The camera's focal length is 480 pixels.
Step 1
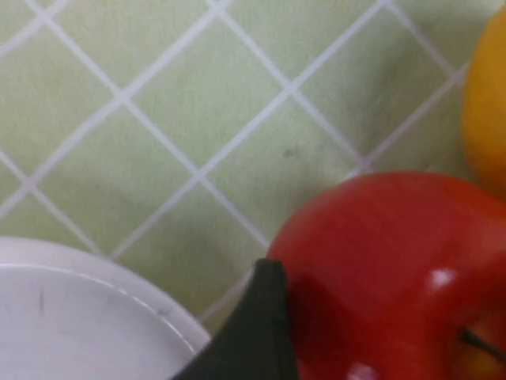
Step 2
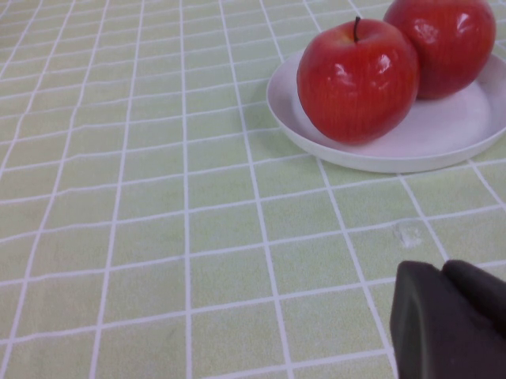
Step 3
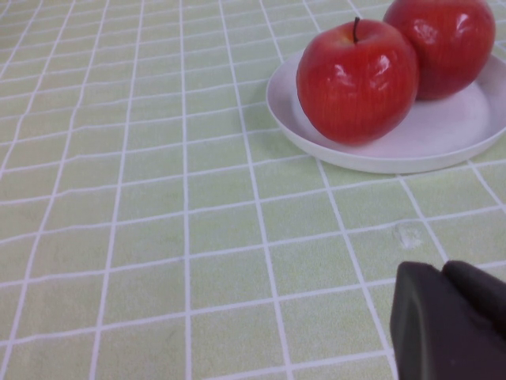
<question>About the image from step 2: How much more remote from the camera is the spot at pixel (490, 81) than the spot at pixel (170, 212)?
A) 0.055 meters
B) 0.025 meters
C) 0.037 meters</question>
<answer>A)</answer>
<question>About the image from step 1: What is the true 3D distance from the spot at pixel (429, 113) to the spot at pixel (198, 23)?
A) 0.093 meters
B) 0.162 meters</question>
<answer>A)</answer>
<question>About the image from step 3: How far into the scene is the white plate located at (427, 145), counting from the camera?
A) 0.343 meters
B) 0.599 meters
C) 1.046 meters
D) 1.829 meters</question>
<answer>A)</answer>
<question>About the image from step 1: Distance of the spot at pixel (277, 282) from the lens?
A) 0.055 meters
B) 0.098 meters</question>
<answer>B)</answer>
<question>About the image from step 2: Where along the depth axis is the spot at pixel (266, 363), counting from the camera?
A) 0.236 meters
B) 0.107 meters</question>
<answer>A)</answer>
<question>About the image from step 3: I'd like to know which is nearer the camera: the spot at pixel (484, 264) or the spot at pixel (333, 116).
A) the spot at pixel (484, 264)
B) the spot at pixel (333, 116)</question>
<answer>A)</answer>
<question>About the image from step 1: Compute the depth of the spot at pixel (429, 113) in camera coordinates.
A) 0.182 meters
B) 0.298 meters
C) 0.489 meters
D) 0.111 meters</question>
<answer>A)</answer>
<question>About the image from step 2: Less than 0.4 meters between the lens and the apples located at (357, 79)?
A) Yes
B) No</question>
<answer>A)</answer>
